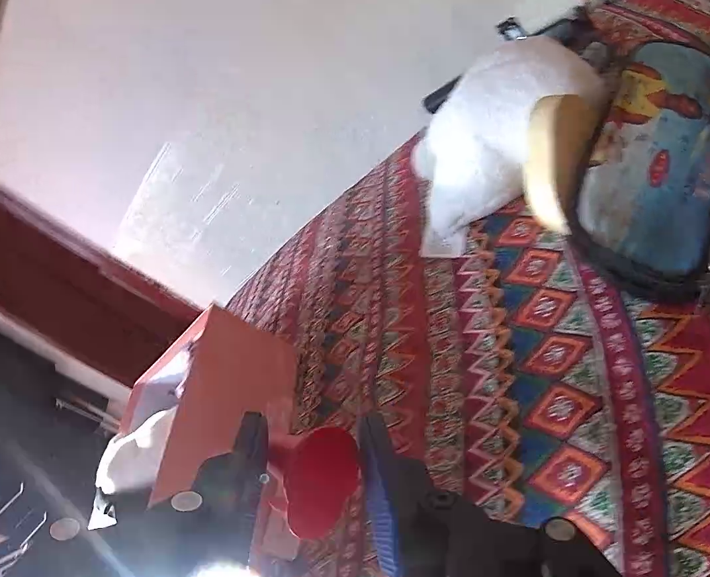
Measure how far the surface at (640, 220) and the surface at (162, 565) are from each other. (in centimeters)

The Euclidean distance from the surface at (640, 220) to the surface at (162, 565) measures 25.7 cm.

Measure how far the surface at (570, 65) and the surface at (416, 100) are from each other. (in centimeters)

The Euclidean distance from the surface at (570, 65) to the surface at (416, 100) measures 37.4 cm.

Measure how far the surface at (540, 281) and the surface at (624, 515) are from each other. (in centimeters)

The Euclidean distance from the surface at (540, 281) to the surface at (624, 515) measures 17.2 cm.

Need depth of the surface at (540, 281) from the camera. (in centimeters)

In this image, the depth of the surface at (540, 281) is roughly 27.3 cm.

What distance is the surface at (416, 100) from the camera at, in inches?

The camera sees the surface at (416, 100) at a depth of 24.0 in.

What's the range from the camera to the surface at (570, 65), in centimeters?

The z-distance from the camera to the surface at (570, 65) is 26.4 cm.

